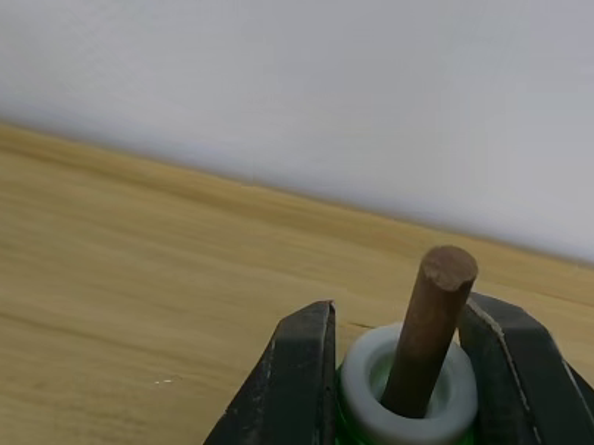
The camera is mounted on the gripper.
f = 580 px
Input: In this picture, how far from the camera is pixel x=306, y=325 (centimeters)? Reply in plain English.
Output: Roughly 8.2cm.
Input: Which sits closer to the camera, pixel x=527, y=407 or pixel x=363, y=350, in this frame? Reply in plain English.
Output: Pixel x=527, y=407 is nearer the lens.
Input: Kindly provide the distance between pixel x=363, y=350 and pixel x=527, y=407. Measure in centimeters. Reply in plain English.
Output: It comes to 2.9cm.
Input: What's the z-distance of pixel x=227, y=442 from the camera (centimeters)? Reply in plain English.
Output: 6.5cm, roughly.
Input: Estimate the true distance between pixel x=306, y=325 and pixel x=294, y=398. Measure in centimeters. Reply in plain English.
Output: They're about 1.6cm apart.
